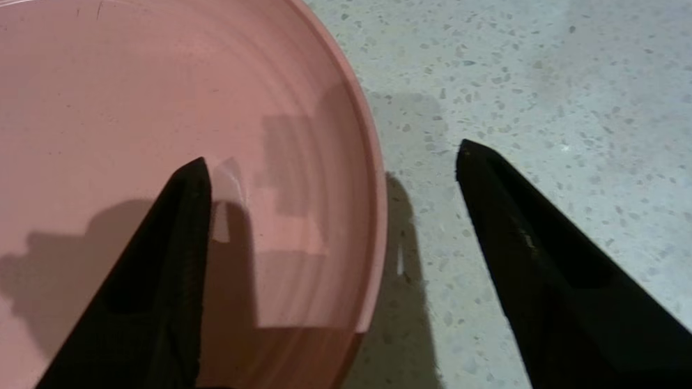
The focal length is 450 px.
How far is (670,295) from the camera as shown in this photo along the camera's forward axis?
175mm

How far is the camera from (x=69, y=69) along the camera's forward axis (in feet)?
0.484

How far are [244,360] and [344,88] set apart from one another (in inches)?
3.44

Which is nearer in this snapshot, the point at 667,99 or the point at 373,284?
the point at 373,284

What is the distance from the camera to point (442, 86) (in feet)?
0.608

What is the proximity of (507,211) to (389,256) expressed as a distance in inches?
2.41

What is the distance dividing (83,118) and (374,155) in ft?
0.321

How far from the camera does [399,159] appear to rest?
17.2cm

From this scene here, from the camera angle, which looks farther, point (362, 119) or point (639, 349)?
point (362, 119)

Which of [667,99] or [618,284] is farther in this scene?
[667,99]

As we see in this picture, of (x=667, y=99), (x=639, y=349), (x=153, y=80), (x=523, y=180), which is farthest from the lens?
(x=667, y=99)

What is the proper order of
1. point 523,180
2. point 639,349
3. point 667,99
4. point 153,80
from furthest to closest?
point 667,99 > point 153,80 > point 523,180 > point 639,349

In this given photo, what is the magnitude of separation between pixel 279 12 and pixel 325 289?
95mm

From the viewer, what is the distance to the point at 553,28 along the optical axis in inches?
8.02

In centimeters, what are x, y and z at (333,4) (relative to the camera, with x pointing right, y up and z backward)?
(-0.6, 7.9, -18.8)

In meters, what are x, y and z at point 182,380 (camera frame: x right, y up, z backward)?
(-0.031, -0.035, -0.084)

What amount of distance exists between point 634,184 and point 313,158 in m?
0.130

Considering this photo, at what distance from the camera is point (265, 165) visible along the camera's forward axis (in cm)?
15.0

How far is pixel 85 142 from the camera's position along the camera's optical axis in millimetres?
143

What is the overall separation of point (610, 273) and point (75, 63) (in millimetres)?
166

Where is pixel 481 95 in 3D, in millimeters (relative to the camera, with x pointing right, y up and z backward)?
(54, 40, -187)

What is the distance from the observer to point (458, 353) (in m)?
0.155

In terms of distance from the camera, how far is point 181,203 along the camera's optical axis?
10.2 cm
